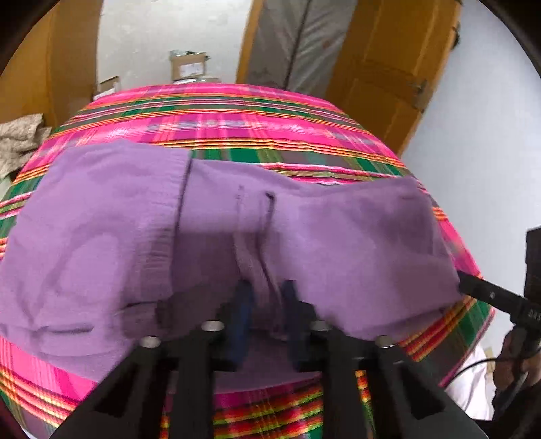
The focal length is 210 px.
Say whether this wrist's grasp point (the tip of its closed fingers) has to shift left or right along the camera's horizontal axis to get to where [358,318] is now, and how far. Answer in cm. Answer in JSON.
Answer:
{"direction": "right", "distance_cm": 5.9}

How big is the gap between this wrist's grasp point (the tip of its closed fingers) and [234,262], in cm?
2.7

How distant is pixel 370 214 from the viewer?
0.166 metres

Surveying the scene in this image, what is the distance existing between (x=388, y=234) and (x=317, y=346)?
0.133 meters

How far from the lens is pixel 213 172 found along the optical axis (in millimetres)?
178

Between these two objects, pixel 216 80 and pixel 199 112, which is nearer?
pixel 199 112

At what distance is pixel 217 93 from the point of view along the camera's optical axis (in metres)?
0.416

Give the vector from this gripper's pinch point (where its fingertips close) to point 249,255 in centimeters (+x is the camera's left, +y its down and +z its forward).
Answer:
(1.3, -2.0, 0.3)

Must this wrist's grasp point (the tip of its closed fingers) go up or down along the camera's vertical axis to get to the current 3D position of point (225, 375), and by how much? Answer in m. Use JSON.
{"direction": "down", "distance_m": 0.041}

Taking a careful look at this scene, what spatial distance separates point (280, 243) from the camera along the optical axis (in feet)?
0.452

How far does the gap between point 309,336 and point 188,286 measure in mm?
77

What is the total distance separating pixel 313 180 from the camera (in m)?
0.233

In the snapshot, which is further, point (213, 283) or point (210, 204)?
point (210, 204)

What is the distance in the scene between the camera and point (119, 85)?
79.6 cm

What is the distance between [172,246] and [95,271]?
0.053 meters

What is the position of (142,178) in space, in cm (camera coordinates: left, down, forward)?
(10.1, -4.3, 14.0)

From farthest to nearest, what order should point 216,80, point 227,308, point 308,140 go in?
point 216,80 > point 308,140 > point 227,308

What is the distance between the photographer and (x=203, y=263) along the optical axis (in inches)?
5.03

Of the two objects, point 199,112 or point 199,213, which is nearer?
point 199,213

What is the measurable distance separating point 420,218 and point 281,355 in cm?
16.9

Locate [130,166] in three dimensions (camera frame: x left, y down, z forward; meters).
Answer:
(0.119, -0.056, 0.143)

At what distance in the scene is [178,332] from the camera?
9.8 centimetres

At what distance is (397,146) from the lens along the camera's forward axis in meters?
0.889

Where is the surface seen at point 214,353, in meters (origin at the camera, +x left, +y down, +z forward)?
(0.020, 0.043, 0.064)

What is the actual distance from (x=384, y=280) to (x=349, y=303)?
4.1cm

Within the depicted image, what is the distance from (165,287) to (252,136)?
24.8 cm

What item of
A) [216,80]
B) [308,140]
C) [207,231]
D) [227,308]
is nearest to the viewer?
[227,308]
